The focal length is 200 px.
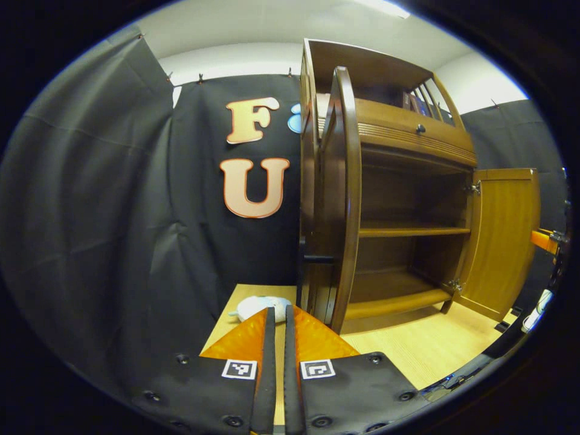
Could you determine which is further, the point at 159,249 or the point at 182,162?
the point at 182,162

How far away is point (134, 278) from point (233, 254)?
52.6cm

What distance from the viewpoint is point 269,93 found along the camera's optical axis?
2.882 ft

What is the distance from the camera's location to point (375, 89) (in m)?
0.700

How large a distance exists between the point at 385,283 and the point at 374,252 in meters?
0.167

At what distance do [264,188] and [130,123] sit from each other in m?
0.715

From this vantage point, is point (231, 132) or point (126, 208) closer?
point (126, 208)

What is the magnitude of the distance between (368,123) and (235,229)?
79.0cm

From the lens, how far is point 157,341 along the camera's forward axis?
55.3cm

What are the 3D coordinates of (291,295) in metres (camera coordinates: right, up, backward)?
(0.012, -0.411, -0.829)

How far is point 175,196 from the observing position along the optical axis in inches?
32.31

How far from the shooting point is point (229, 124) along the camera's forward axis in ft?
2.855

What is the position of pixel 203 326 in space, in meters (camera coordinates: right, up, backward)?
(-0.482, -0.714, -0.863)

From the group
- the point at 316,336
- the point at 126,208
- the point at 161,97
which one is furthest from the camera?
the point at 161,97

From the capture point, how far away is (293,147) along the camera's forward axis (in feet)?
2.931

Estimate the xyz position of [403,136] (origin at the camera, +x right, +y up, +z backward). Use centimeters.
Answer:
(29.7, 23.4, -39.4)

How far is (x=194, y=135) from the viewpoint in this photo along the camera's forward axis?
86.0 centimetres

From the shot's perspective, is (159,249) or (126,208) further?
(159,249)

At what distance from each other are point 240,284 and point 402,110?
1.109m

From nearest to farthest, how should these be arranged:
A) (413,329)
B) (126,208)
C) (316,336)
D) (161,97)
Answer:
(316,336) → (413,329) → (126,208) → (161,97)

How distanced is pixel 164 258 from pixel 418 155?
1.056 meters

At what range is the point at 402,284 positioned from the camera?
660 millimetres

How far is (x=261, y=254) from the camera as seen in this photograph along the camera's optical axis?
97.1 cm
